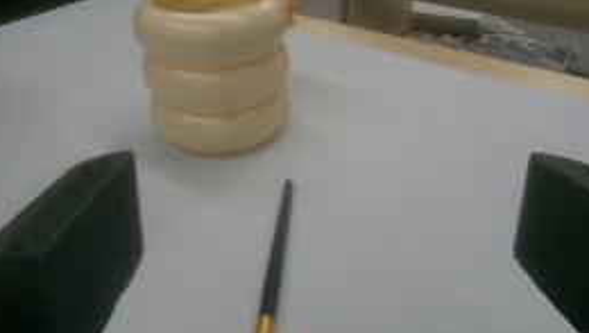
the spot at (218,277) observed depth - 10 inches
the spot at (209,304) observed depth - 10 inches
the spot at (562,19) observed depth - 63 inches
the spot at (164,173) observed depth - 13 inches
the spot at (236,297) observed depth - 10 inches
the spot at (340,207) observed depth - 12 inches
